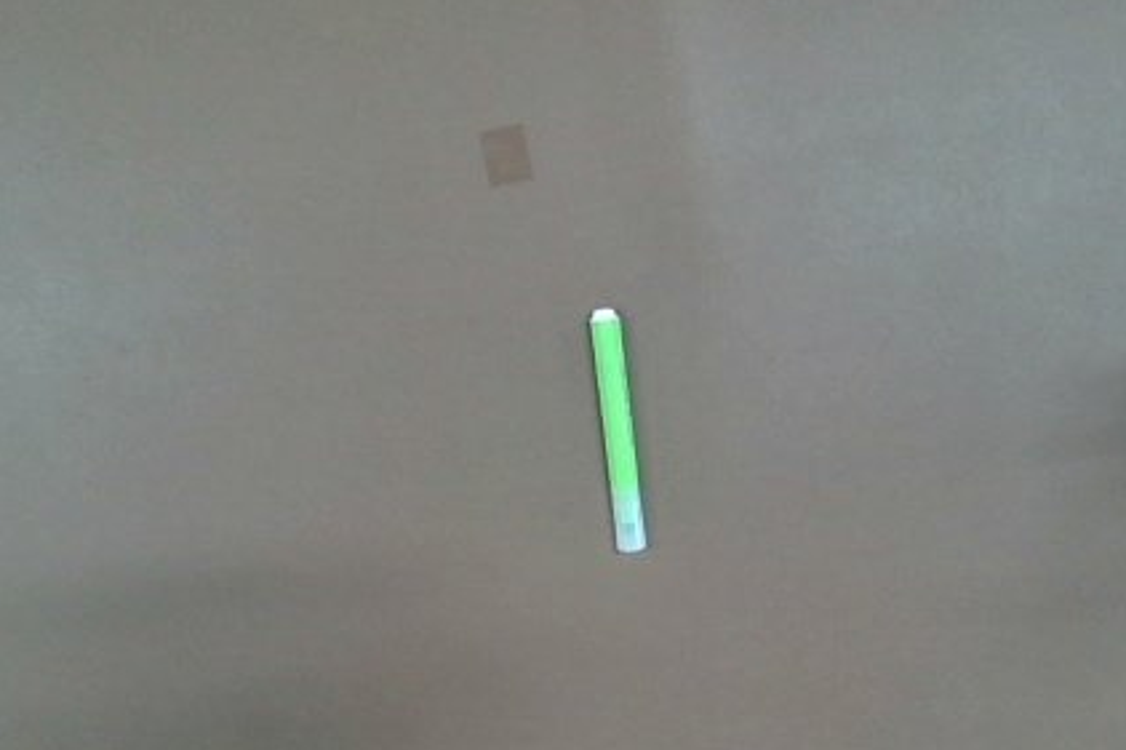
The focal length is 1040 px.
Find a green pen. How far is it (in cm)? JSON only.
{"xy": [617, 428], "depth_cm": 56.7}
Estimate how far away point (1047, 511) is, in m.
0.568
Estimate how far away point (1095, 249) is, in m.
0.552
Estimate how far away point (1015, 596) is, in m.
0.574
